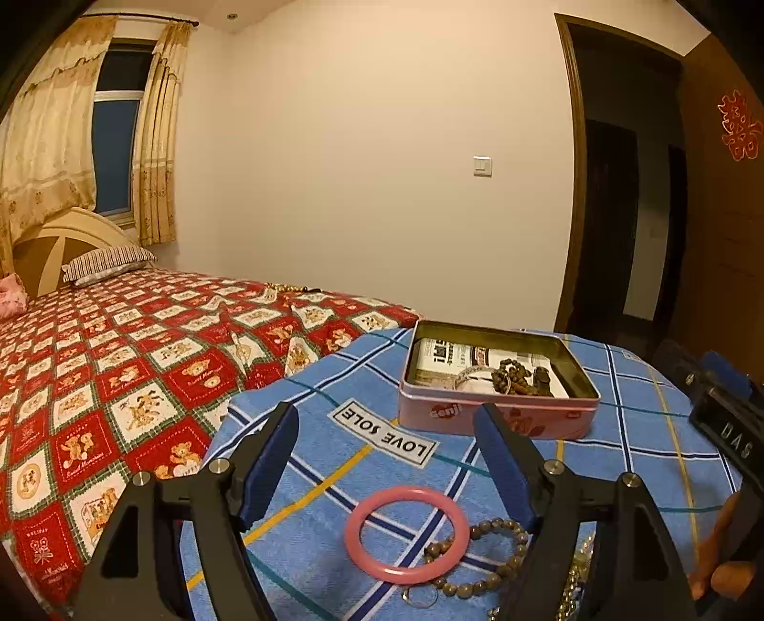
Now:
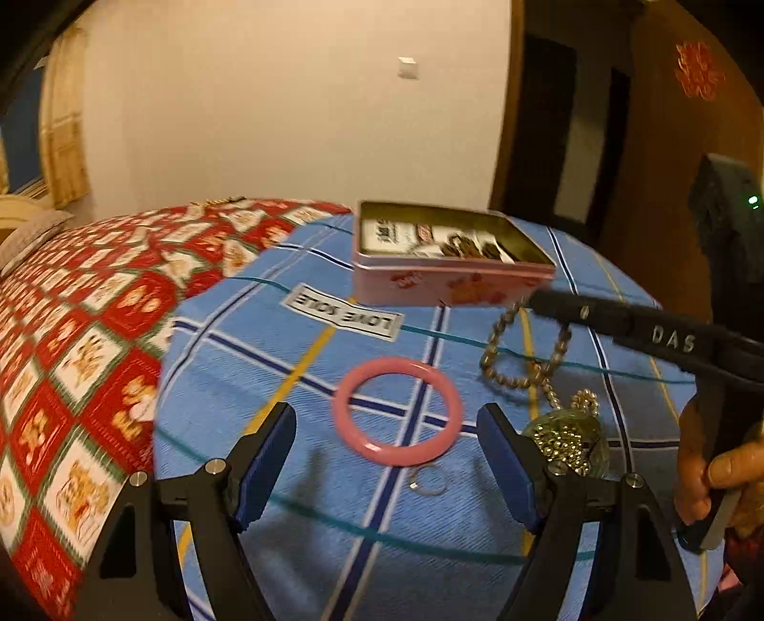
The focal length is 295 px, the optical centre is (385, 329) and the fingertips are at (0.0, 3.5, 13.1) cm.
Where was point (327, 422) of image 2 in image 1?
[341, 532]
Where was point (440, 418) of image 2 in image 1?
[445, 547]
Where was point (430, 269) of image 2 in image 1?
[470, 402]
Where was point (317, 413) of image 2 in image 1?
[334, 523]
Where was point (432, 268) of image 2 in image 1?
[472, 402]
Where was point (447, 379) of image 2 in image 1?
[463, 512]
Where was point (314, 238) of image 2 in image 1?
[373, 352]
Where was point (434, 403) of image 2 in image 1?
[443, 533]
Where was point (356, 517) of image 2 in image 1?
[339, 611]
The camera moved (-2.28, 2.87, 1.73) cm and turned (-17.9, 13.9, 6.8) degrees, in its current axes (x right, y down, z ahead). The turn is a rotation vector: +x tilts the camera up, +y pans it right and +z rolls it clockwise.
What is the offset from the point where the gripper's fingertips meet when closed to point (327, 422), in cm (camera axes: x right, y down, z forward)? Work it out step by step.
Match in image 1: (341, 532)
Lens distortion: noticeable, but triangulation still works here
Corrected for the turn = (341, 532) rotated by (17.9, -13.9, -6.8) degrees = (293, 431)
Disparity in x = 293 - 327 = -34 px
Pixels from centre = 293 - 385 = -92 px
Depth = (focal length * move right - pixels from centre * move ahead) / disparity = (295 * (-2.28) - (-92) * 1.73) / (-34) = (-672.6 - (-159.16)) / (-34) = -513.44 / (-34) = 15.1 cm
Right of the camera: about -3.1 cm
Down from the camera: about 5.0 cm
Offset = (right, down, depth) - fingertips = (-3.1, 5.0, 15.1) - (0.0, 3.5, 13.1) = (-3.1, 1.5, 2.0) cm
If I closed now, would that point be between the fingertips? no
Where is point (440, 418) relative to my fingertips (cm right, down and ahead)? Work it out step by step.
Match in image 1: (445, 547)
Lens distortion: too large to triangulate
Estimated depth: about 16.6 cm
Right of the camera: about 3.3 cm
Down from the camera: about 5.3 cm
Offset = (right, down, depth) - fingertips = (3.3, 5.3, 16.6) - (0.0, 3.5, 13.1) = (3.3, 1.8, 3.5) cm
If I closed now, would that point be between the fingertips? no
